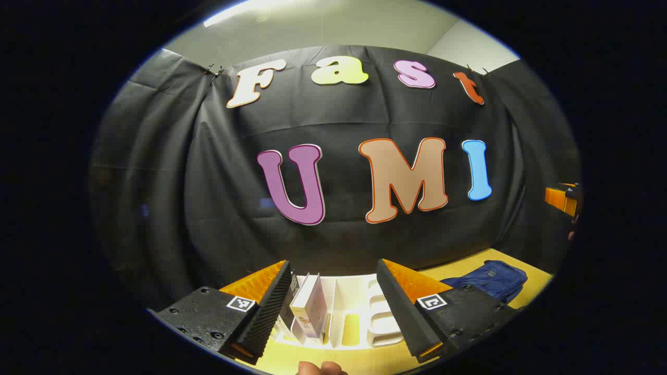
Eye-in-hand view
Q: depth from camera for the books at [311, 312]
A: 244 mm
Q: What is the depth value of the spot at pixel [330, 80]?
A: 542 mm
Q: The spot at pixel [451, 176]: how much farther than the spot at pixel [323, 284]?
A: 103 mm
Q: What distance separates the spot at pixel [318, 269] from the camera?
A: 634 mm
